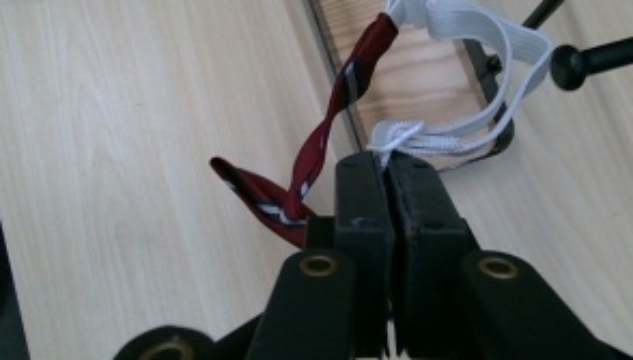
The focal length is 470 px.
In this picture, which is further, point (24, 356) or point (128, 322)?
point (24, 356)

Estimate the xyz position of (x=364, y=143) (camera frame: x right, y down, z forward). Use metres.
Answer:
(0.032, -0.024, 0.307)

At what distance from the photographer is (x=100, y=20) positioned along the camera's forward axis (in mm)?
321

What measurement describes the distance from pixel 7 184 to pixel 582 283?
1.253ft

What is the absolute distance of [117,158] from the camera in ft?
1.021

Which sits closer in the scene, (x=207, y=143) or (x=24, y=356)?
(x=207, y=143)

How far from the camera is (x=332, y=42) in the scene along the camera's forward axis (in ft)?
1.027

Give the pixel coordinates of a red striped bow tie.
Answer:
[308, 164]

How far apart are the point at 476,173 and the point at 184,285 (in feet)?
0.675

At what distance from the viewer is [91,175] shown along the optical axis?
0.310 meters

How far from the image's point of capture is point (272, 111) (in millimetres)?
316

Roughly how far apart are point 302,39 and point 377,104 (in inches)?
2.77

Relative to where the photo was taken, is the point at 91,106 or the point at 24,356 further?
the point at 24,356

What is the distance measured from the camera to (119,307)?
0.302m

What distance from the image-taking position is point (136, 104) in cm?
31.5

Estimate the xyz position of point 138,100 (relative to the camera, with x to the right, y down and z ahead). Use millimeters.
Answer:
(-119, -54, 316)

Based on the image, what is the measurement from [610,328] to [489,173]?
12.8 centimetres

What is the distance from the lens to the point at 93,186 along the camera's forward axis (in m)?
0.309
